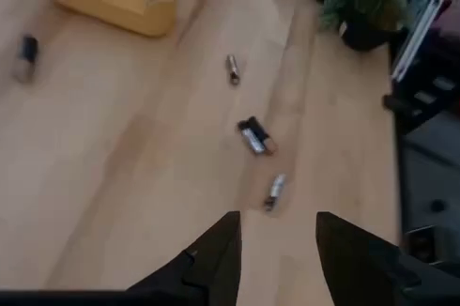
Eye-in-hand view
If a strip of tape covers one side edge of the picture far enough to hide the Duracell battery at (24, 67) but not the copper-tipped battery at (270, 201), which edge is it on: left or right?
left
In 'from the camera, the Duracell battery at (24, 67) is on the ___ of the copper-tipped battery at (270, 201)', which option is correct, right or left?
left
